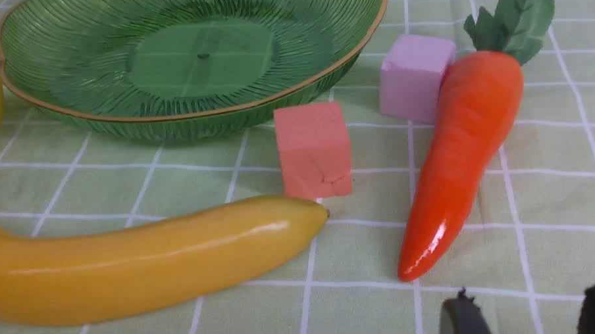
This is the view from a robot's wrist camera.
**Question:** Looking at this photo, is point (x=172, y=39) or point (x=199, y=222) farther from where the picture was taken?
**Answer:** point (x=172, y=39)

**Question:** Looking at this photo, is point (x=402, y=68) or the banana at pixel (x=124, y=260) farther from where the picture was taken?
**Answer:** point (x=402, y=68)

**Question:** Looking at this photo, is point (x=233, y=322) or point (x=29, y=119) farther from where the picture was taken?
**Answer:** point (x=29, y=119)

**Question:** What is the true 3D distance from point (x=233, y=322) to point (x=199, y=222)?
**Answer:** about 46 millimetres

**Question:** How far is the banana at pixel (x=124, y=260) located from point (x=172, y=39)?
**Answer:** about 243 millimetres

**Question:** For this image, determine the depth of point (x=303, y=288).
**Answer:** about 269 millimetres

